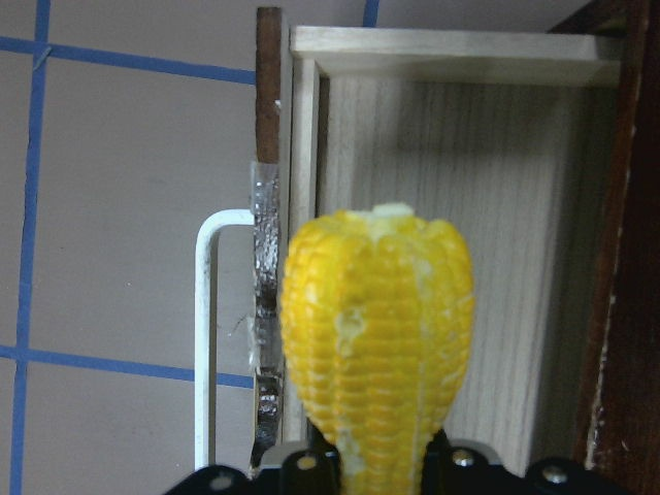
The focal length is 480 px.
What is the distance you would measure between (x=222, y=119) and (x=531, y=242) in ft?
0.787

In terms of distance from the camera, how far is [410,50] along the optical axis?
0.650 ft

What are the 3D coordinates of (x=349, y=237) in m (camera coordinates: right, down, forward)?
(0.004, -0.003, 0.112)

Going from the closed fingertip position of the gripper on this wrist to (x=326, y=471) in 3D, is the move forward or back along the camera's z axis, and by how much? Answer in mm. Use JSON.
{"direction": "back", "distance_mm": 52}

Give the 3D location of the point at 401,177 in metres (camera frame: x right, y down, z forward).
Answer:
(0.035, -0.037, 0.246)

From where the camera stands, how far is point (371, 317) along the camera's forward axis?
0.342 ft

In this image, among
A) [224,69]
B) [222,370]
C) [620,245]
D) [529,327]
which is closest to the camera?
[620,245]

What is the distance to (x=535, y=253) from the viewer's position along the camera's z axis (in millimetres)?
250

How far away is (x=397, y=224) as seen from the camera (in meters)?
0.115

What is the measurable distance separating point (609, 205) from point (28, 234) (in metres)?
0.394

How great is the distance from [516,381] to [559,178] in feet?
0.362

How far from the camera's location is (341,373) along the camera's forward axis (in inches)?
4.25

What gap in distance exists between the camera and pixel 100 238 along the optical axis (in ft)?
1.228

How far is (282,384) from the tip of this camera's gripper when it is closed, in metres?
0.059

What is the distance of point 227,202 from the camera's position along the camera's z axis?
1.222ft

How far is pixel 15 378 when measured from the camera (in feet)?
1.275

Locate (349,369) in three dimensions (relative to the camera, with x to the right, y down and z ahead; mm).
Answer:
(4, 27, 107)

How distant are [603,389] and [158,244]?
31.6 cm

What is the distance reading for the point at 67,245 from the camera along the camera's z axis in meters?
0.375

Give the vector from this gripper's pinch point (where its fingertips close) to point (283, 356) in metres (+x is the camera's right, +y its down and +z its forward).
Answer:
(-0.033, -0.014, 0.034)

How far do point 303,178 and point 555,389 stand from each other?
7.04 inches

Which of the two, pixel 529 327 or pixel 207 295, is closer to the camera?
pixel 207 295

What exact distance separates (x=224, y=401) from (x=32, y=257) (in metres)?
0.190

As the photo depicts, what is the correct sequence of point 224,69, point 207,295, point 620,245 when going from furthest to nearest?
point 224,69
point 207,295
point 620,245

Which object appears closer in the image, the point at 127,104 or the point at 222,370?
the point at 127,104

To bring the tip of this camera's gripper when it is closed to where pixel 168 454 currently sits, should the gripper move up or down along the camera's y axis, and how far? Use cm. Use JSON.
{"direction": "down", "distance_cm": 11.3}

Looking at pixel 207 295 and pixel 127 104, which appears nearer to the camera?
pixel 207 295
